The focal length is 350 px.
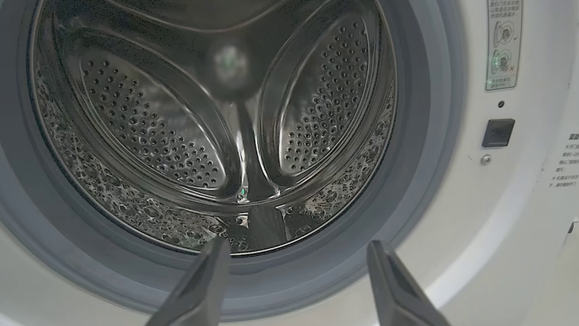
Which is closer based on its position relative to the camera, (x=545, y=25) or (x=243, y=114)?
(x=545, y=25)

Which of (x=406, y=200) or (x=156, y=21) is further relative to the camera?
(x=156, y=21)

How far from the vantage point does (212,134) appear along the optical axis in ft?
2.044

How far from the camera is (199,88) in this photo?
1.959 ft

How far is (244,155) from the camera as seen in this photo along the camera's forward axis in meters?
0.629

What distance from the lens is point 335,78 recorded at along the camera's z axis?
1.813 feet

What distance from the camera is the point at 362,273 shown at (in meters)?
0.296

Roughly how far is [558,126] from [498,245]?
0.107 meters

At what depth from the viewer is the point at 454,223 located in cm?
29.1

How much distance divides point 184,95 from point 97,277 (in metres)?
0.396

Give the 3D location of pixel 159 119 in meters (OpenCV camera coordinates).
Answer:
(-0.222, -0.072, 0.623)

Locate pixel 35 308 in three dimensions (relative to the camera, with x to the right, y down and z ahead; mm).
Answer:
(-204, 116, 266)

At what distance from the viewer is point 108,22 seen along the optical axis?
56.8 cm

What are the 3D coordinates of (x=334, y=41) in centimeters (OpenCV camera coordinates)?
(6.8, -17.5, 53.4)

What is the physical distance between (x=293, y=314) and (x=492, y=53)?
0.865 ft

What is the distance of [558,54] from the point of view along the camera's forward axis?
0.232 meters

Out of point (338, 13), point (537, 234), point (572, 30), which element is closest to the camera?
point (572, 30)

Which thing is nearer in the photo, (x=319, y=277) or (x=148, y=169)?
(x=319, y=277)

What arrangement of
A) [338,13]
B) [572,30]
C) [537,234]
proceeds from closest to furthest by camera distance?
1. [572,30]
2. [537,234]
3. [338,13]

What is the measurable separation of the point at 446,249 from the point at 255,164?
0.400 metres

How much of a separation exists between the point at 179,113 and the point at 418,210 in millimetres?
464

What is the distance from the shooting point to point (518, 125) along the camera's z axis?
0.854ft

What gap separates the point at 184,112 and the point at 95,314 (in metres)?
0.398
